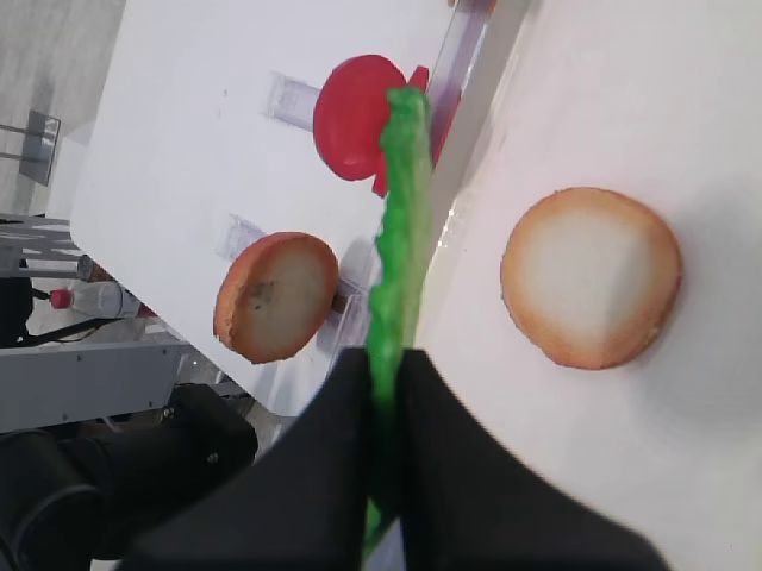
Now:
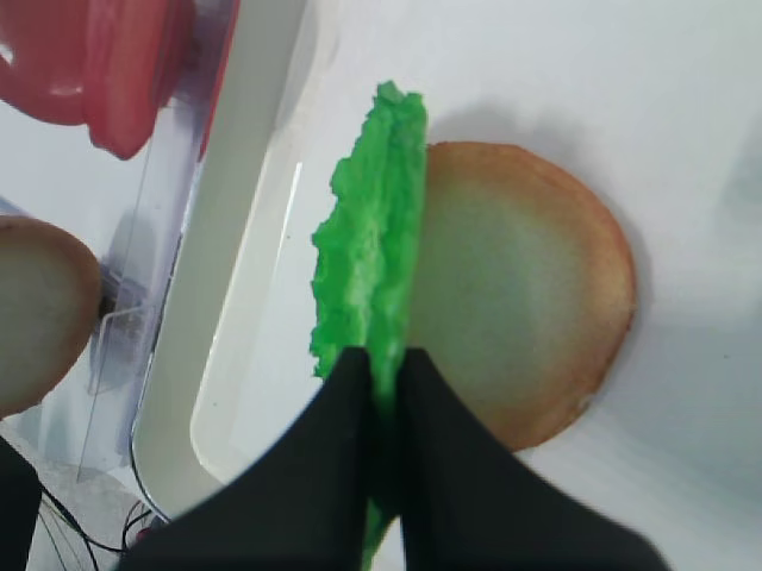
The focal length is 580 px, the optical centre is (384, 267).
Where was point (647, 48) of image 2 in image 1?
[687, 139]
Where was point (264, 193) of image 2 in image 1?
[450, 226]
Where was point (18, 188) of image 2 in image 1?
[280, 229]
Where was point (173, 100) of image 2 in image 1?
hidden
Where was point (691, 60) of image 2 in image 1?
[711, 145]
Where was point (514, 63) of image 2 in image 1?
[611, 148]
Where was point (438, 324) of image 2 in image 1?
[564, 291]
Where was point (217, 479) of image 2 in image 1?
hidden
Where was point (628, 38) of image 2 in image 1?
[676, 134]
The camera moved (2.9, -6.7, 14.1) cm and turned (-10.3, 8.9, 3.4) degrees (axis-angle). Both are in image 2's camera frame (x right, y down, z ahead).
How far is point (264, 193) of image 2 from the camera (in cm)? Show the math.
In image 1: (450, 226)
Lens distortion: small
Without the rotation = (450, 226) rotated by (10.3, -8.9, -3.4) degrees = (354, 118)
Parallax in x = 354 - 264 = 90 px
Pixels from centre = 354 - 384 = -30 px
Depth = (focal length × move right - pixels from centre × move ahead) / parallax = (580 × 2.9 - (-30) × 14.1) / 90 = (1682 - (-423)) / 90 = 2105 / 90 = 23.4 cm
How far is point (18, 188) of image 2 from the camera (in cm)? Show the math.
In image 1: (280, 229)
Lens distortion: small
Without the rotation = (280, 229) rotated by (10.3, -8.9, -3.4) degrees = (173, 127)
Parallax in x = 173 - 18 = 155 px
Pixels from centre = 173 - 384 = -211 px
Depth = (focal length × move right - pixels from centre × move ahead) / parallax = (580 × 2.9 - (-211) × 14.1) / 155 = (1682 - (-2975.1)) / 155 = 4657.1 / 155 = 30.0 cm
